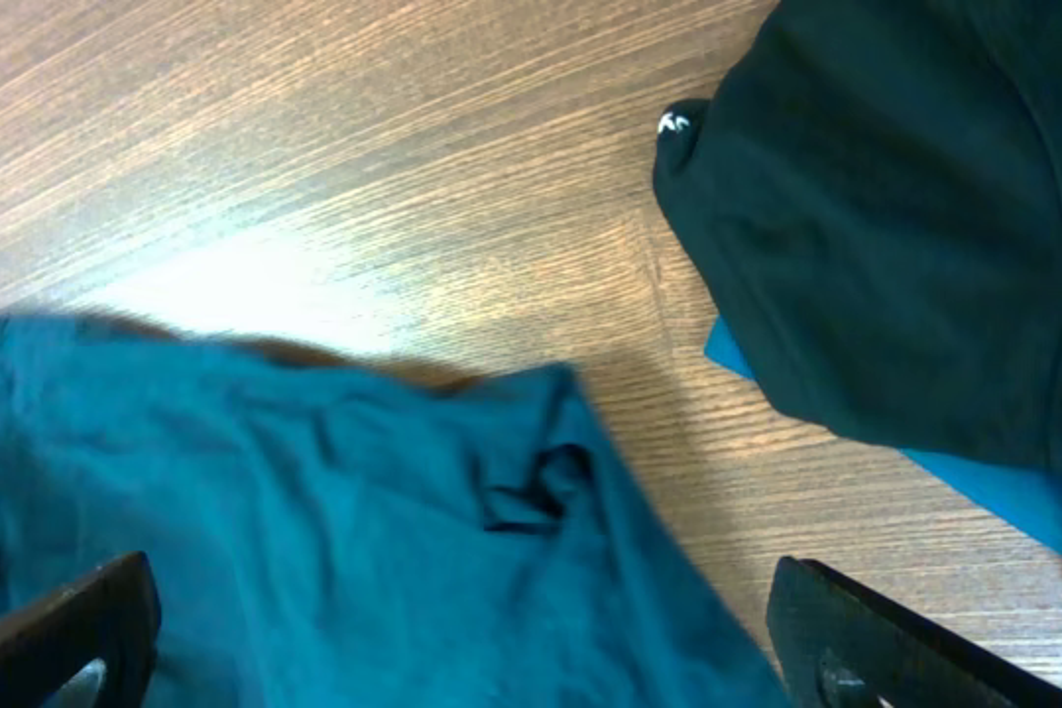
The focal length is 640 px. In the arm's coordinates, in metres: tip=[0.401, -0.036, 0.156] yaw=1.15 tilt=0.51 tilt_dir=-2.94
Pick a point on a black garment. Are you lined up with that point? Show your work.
Black garment: at (919, 197)
Where the gripper would land: (612, 433)
Gap right in the picture ≈ 0.096 m
Gap up in the picture ≈ 0.080 m
Picture right, in the arm's axes = (cos(yaw), sin(yaw)) = (cos(1.15), sin(1.15)) = (0.408, 0.913)
Picture up, in the arm's axes = (-sin(yaw), cos(yaw)) = (-0.913, 0.408)
Move = gap right × picture right + gap up × picture up = 0.096 × (0.408, 0.913) + 0.080 × (-0.913, 0.408) = (-0.034, 0.120) m
Goal = tip + move = (0.401, -0.036) + (-0.034, 0.120) = (0.367, 0.084) m
Length of the move = √((-0.034)² + 0.120²) = 0.125 m
Lined up (within 0.02 m)? 0.125 ≥ 0.02, so no
